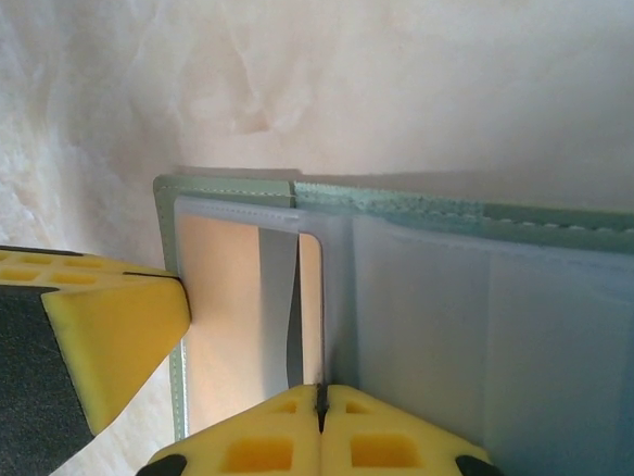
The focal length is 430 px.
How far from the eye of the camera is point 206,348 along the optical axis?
0.419 feet

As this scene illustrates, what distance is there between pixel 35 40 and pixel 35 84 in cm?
1.9

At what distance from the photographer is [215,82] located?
0.107 m

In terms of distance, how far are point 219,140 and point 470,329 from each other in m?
0.077

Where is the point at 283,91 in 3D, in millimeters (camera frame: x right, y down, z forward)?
(-7, -32, 93)

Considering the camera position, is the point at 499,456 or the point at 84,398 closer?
the point at 499,456

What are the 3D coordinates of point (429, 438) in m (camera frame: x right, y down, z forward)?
(0.018, 0.032, 0.067)

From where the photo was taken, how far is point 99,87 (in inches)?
5.85

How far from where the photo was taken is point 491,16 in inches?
2.48

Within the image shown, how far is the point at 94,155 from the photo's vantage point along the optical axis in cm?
16.3

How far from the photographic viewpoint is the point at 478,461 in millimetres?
61

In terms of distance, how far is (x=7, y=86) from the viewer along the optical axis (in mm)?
212

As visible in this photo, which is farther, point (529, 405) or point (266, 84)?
point (266, 84)

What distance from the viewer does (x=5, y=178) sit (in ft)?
0.816

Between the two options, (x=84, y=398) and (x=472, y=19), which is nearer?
(x=472, y=19)

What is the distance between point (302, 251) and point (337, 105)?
0.100 feet

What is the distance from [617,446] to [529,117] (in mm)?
47

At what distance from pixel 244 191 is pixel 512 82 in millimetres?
65

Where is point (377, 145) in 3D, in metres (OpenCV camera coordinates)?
(0.011, -0.017, 0.080)

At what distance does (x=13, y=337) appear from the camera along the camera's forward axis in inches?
3.42
